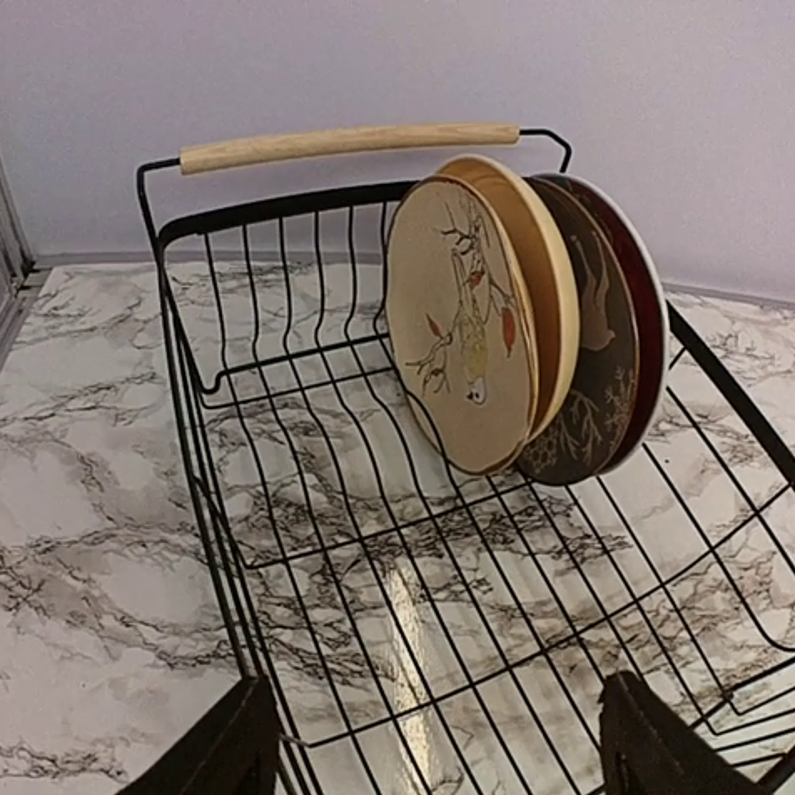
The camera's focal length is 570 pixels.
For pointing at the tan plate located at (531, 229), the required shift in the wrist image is up.
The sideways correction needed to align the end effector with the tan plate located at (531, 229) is 0.052 m to the right.
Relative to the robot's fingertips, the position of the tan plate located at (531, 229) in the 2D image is higher.
